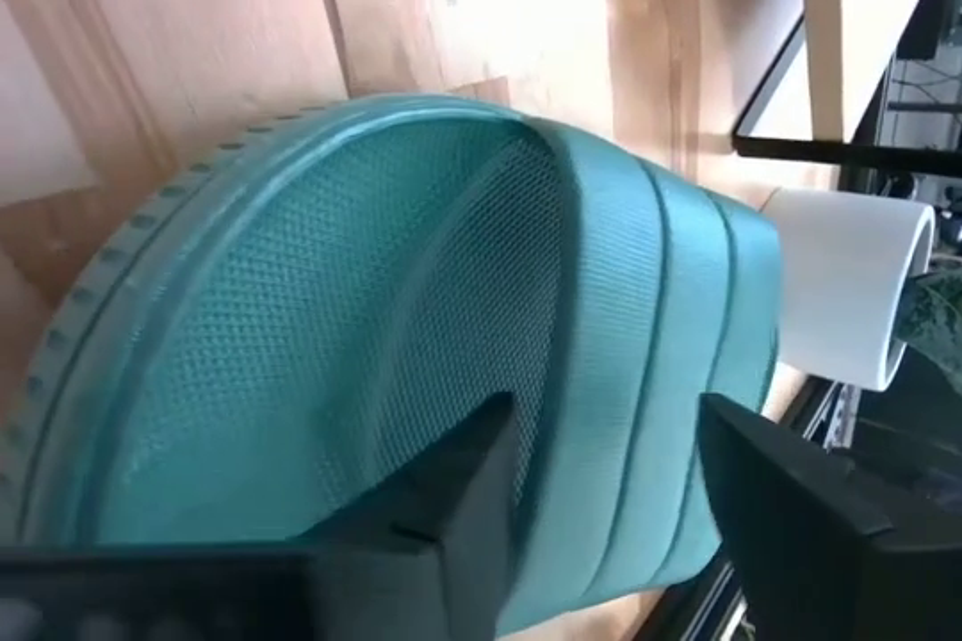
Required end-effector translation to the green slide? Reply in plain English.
Expressed in the hand's own frame, the displacement to the green slide is 3.8 cm to the left, 2.9 cm up and 0.7 cm forward.
